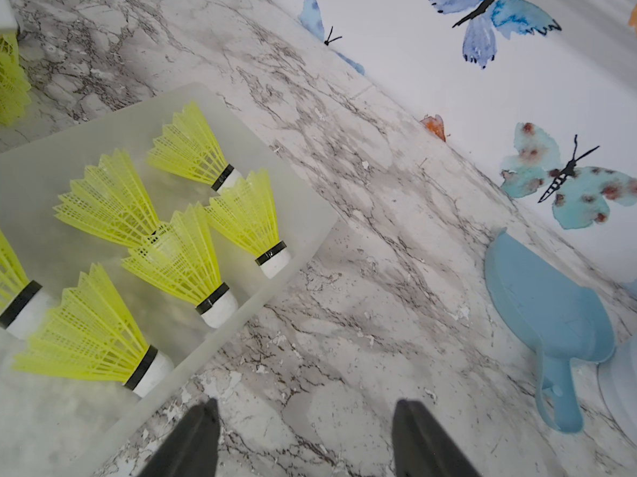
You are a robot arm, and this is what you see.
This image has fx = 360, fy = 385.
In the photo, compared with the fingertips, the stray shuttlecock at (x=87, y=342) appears higher.
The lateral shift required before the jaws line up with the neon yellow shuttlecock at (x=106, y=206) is 12.3 cm to the left.
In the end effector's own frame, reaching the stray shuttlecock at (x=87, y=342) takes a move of 10.7 cm to the left, 4.6 cm down and 7.5 cm forward.
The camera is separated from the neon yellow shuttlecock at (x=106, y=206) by 23.0 cm.
